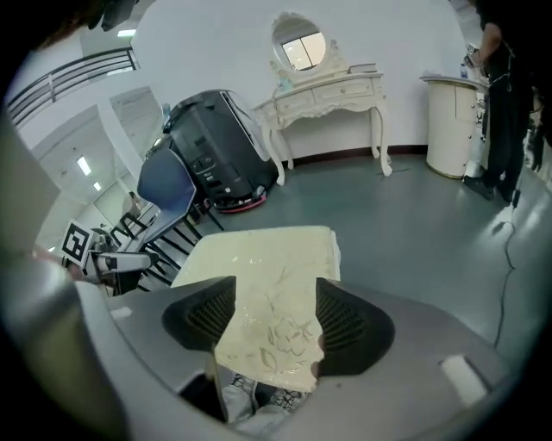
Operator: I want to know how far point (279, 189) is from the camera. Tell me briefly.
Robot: Looking through the camera, point (279, 189) is about 122.9 cm away.
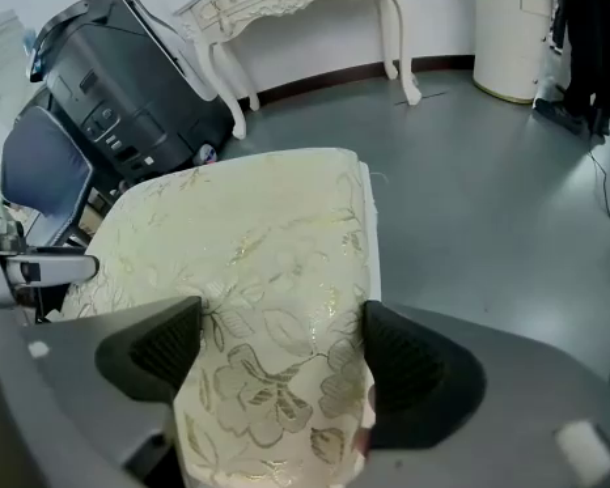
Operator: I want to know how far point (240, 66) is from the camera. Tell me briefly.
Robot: Looking through the camera, point (240, 66) is about 88.7 cm away.
